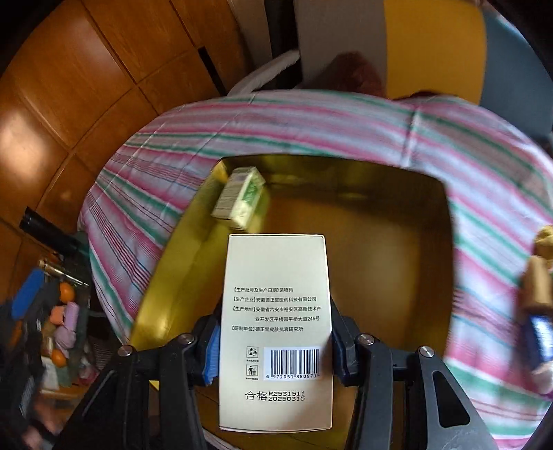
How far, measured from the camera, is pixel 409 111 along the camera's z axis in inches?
10.63

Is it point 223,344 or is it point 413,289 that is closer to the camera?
point 223,344

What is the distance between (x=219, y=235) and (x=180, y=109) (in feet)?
1.910

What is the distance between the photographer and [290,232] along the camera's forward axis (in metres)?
0.239

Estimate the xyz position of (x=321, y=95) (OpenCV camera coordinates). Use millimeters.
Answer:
(93, -297, 347)

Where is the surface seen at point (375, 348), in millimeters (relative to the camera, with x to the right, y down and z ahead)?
(39, 41, 67)

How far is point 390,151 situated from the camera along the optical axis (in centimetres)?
25.2

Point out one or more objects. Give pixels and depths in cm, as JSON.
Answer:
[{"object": "tray", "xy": [380, 242], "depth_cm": 20.4}, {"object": "barcode", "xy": [292, 363], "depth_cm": 7.9}]

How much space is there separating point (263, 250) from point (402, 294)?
15.2 cm

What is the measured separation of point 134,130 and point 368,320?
1.020 metres

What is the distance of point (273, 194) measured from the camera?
0.269 meters

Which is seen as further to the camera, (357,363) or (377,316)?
(377,316)

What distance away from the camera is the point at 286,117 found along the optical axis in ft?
1.130

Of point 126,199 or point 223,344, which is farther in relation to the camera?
point 126,199

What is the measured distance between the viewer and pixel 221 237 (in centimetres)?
26.1

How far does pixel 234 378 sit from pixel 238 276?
0.159 ft

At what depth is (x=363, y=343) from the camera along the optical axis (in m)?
0.072

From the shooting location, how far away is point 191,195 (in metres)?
0.321
